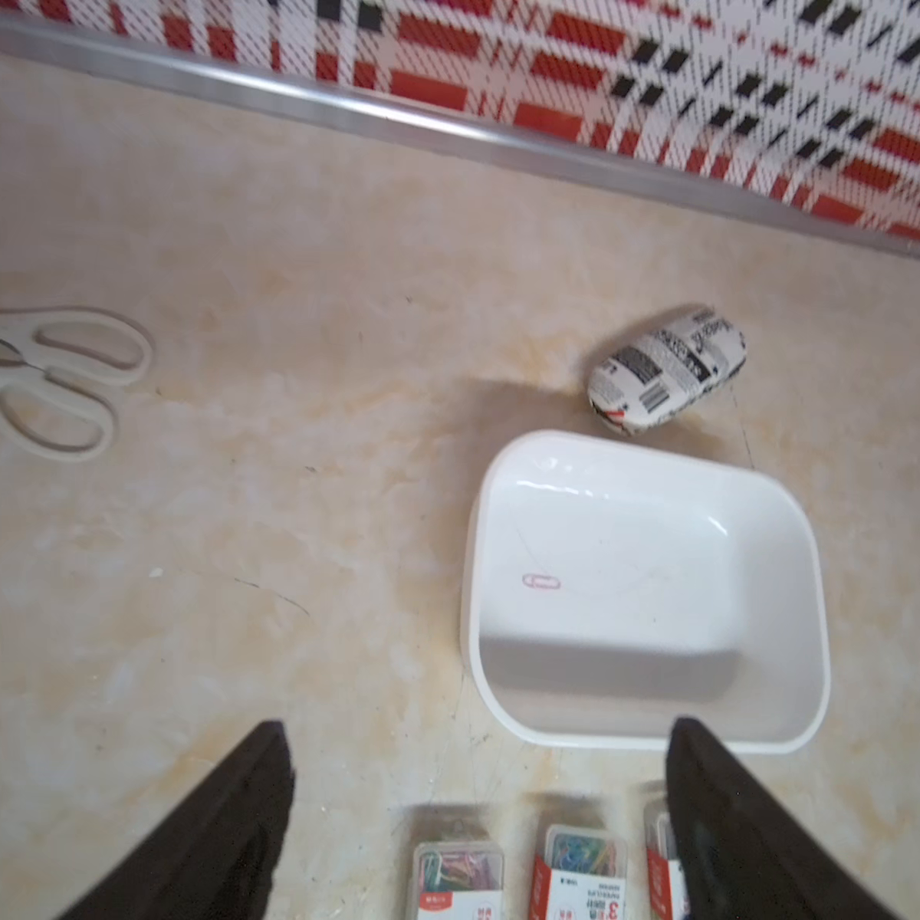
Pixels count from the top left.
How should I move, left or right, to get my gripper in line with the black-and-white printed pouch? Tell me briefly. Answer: Easy: right.
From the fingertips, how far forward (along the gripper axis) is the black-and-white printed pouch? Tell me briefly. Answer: The black-and-white printed pouch is 316 millimeters ahead.
